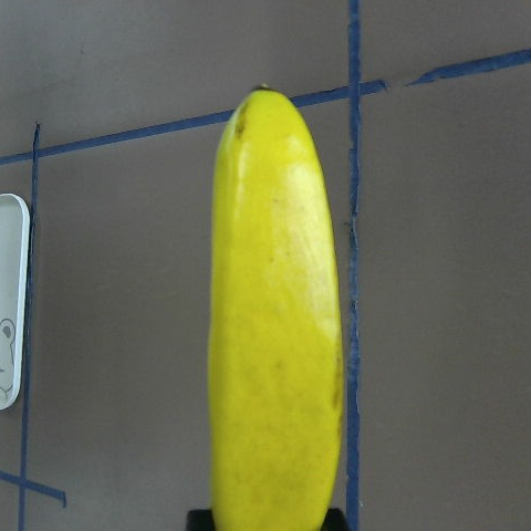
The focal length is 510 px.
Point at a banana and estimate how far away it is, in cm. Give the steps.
Location: (277, 382)
Edge pixels: (211, 309), (339, 309)
Span in pixels = 339 - 211 = 128 px
True span ≈ 3.1 cm
Depth = focal length · true span / span in pixels = 510 · 3.1 / 128 = 12.4 cm
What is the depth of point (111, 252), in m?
0.555
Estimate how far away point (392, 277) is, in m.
0.394
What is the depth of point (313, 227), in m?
0.125
